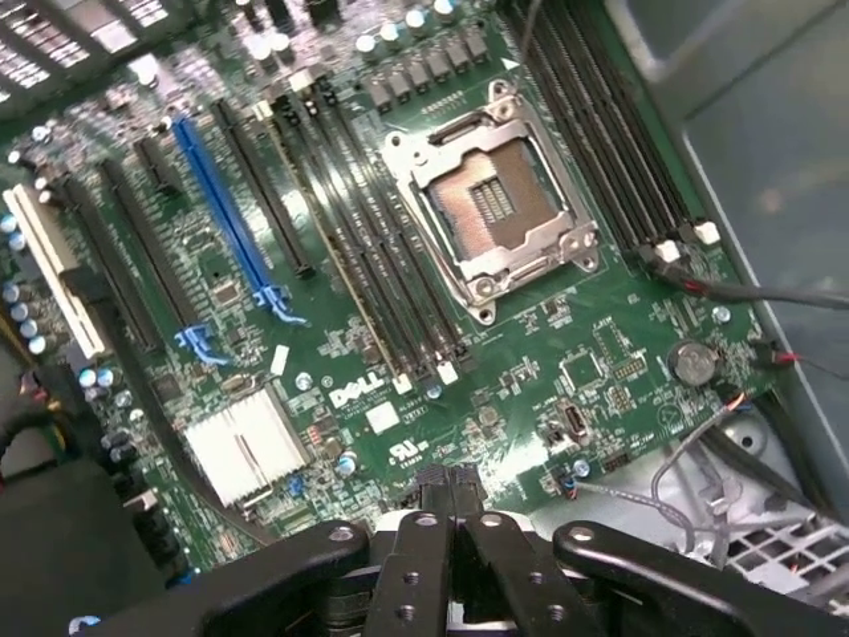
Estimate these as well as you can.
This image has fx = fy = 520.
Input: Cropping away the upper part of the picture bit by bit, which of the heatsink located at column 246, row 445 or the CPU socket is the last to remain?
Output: the heatsink
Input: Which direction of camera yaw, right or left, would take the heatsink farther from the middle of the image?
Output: right
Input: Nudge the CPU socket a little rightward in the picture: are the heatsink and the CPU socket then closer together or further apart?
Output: further apart
